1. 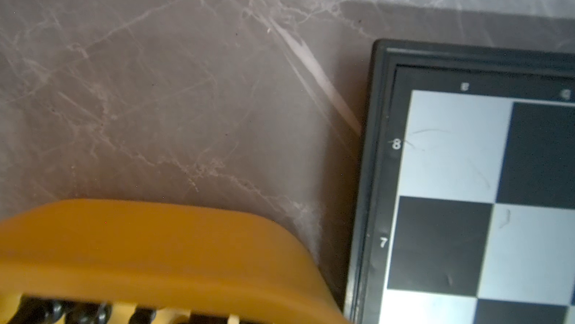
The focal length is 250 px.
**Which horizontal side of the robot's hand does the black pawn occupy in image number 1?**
left

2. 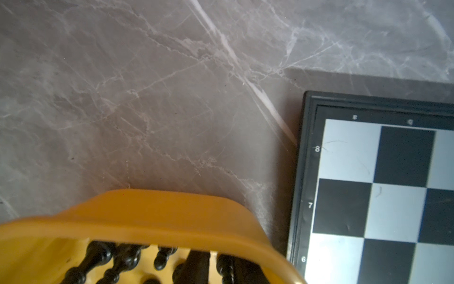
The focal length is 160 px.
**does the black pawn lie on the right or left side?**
left

